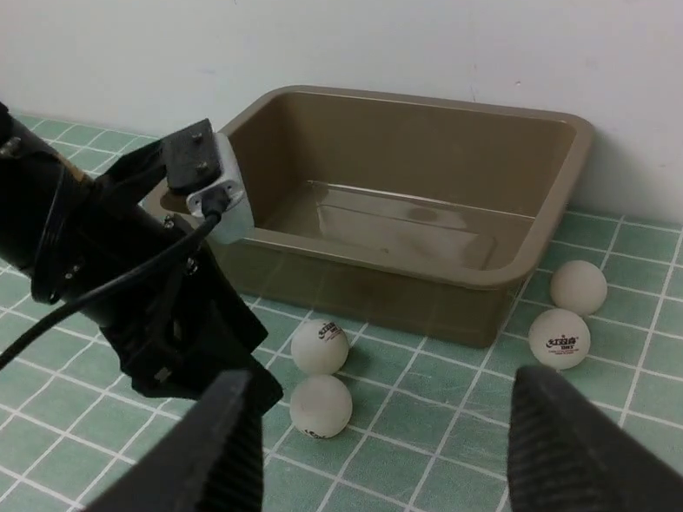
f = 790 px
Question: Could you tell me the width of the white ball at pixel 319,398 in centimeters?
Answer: 4.0

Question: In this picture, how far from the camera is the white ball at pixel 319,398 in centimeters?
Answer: 50.5

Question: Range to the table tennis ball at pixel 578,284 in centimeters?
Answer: 55.6

